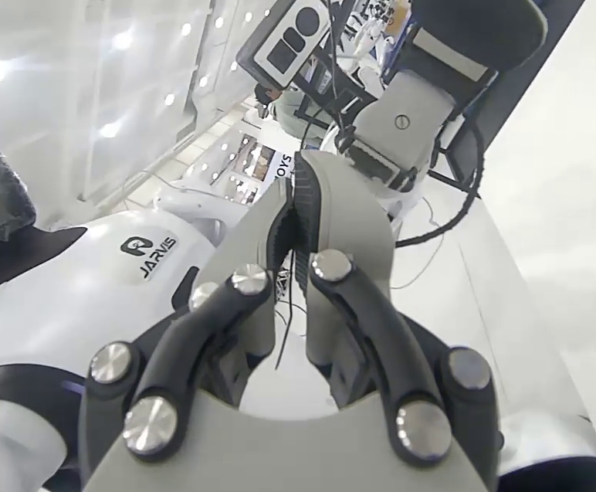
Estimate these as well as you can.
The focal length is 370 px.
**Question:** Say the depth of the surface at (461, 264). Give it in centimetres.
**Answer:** about 194.8 centimetres

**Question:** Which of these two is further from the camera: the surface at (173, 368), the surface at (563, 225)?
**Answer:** the surface at (563, 225)

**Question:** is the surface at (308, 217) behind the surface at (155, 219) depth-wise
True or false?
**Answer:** false

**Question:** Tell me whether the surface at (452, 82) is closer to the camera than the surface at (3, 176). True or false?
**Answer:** true

